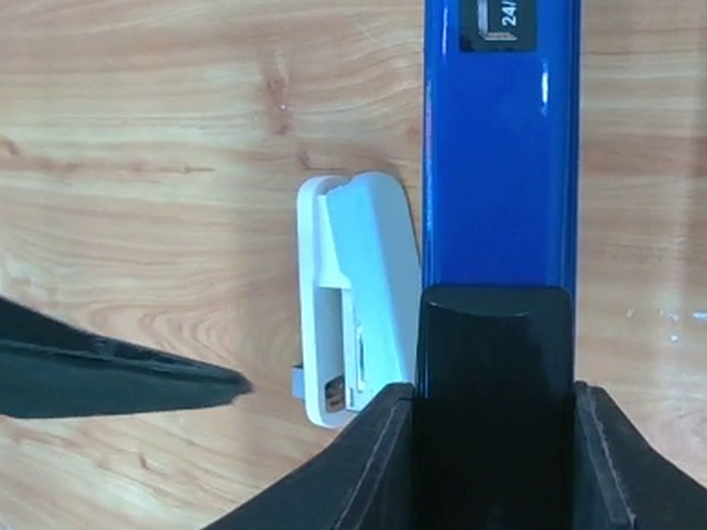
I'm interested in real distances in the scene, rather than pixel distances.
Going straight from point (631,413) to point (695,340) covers 4 centimeters.
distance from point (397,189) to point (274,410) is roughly 13 centimeters
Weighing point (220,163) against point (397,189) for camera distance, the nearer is point (397,189).
